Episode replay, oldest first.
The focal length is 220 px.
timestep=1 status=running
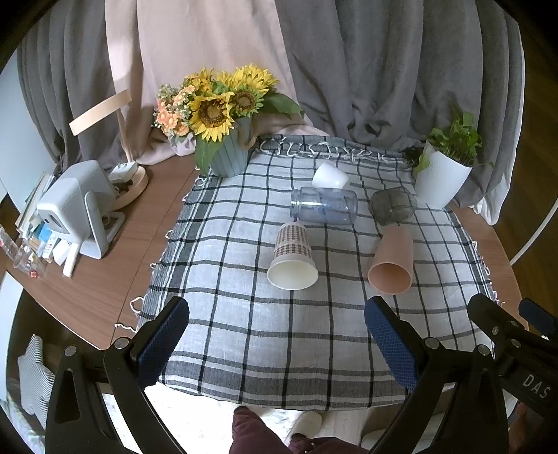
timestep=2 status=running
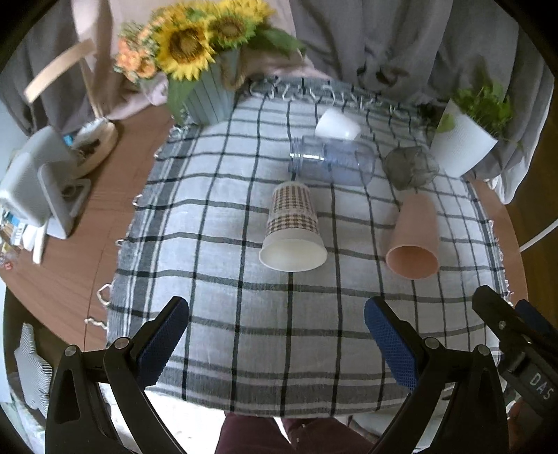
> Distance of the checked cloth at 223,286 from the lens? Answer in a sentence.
The distance from the camera to the checked cloth at 223,286 is 24.7cm.
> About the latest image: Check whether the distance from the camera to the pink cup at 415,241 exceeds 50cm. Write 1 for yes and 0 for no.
0
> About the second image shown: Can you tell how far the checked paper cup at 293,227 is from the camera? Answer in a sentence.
The image puts the checked paper cup at 293,227 at a depth of 21.1cm.
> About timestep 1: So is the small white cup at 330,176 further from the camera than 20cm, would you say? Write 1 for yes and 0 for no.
1
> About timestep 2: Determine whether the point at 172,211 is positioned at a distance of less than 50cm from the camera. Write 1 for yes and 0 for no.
1
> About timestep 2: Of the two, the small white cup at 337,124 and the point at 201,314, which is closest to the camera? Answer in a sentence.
Comparing how far the small white cup at 337,124 and the point at 201,314 are from the camera, the nearer is the point at 201,314.
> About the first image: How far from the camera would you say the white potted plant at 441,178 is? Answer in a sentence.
The white potted plant at 441,178 is at a depth of 38.1cm.
